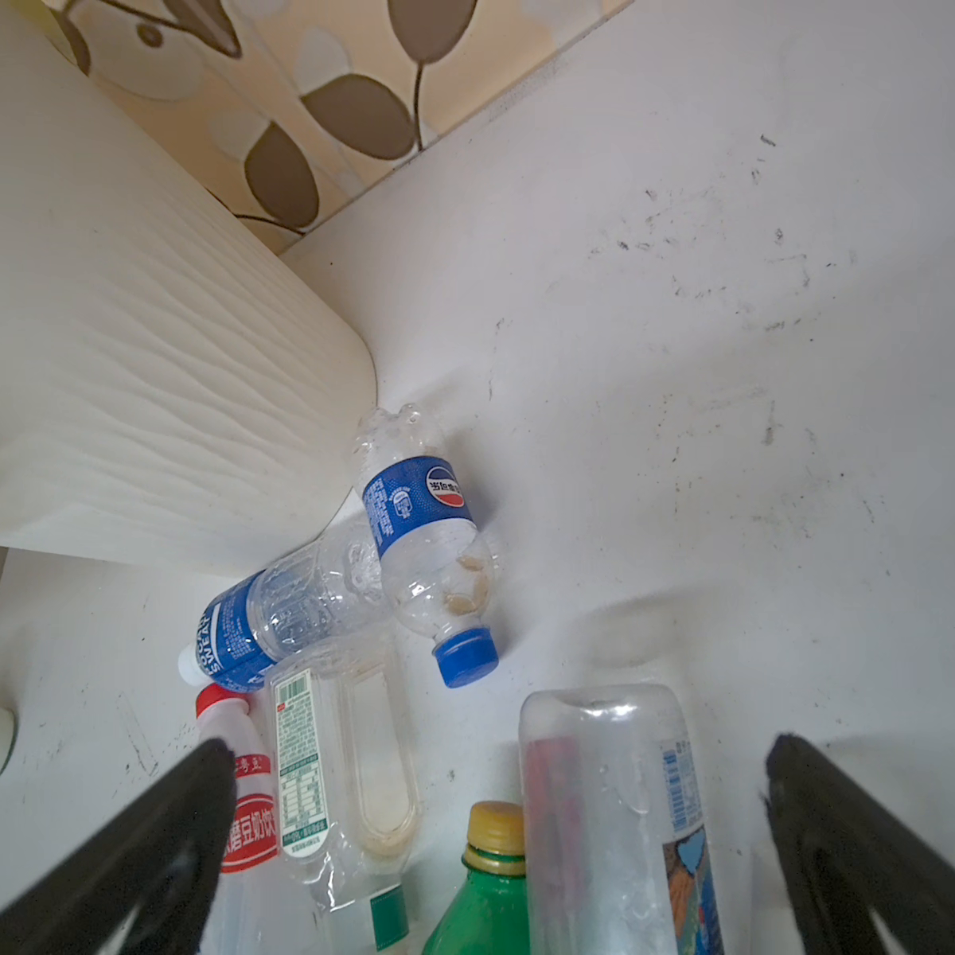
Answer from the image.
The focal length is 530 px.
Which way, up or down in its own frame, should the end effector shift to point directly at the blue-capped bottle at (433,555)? Down
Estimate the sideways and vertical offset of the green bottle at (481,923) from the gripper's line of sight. Left 8mm; down 166mm
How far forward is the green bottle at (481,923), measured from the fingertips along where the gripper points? 56mm
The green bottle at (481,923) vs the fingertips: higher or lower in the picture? Lower
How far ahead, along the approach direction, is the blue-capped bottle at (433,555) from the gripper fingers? 169mm
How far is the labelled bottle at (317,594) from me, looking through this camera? 299mm
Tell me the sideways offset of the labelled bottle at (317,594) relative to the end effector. Left 102mm
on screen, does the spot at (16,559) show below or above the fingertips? Above
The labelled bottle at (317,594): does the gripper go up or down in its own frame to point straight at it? Down
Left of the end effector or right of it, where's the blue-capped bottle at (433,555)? Left
